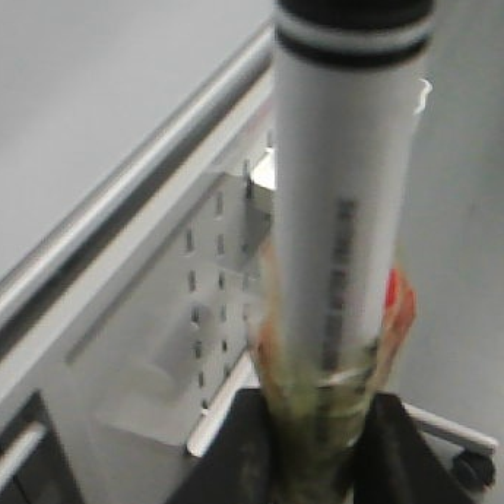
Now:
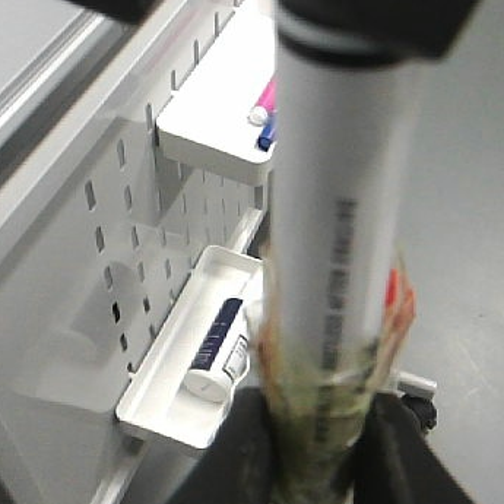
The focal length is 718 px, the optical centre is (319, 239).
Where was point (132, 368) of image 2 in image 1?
[205, 405]
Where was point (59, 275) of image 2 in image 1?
[154, 313]
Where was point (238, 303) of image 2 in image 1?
hidden
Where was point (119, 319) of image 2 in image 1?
[199, 357]
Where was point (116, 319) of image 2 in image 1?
[196, 357]
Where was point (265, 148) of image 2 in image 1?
hidden
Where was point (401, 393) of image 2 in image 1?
[462, 449]
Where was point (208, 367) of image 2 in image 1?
hidden
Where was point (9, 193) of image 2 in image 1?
[122, 238]
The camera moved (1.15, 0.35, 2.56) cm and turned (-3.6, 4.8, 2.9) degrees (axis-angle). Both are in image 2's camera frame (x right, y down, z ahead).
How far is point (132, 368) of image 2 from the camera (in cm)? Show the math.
Same point in image 1: (205, 405)
Lens distortion: small
Without the rotation = (205, 405) rotated by (3.6, -4.8, -2.9) degrees = (152, 367)
Shift in x = 152 - 132 = 20 px
Pixels from centre = 152 - 319 = -167 px
Depth = (focal length * move right - pixels from centre * move ahead) / shift = (718 * 1.15 - (-167) * 2.56) / 20 = (825.7 - (-427.52)) / 20 = 1253.22 / 20 = 62.7 cm
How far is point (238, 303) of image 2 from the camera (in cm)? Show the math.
Same point in image 1: hidden, so can't triangulate
Depth: about 66.8 cm
